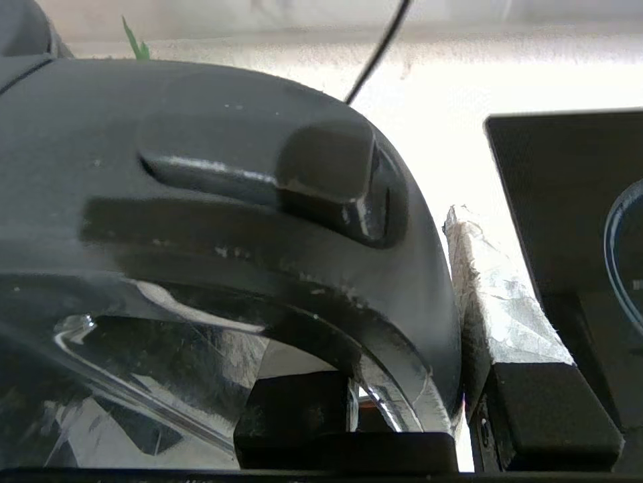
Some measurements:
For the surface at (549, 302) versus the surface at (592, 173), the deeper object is the surface at (592, 173).
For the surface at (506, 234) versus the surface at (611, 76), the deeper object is the surface at (611, 76).
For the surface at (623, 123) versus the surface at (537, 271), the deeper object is the surface at (623, 123).
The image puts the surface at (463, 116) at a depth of 41.5 centimeters.
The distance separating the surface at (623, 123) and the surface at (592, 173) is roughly 7.1 centimeters.
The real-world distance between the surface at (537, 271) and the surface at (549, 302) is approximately 2.8 centimeters.
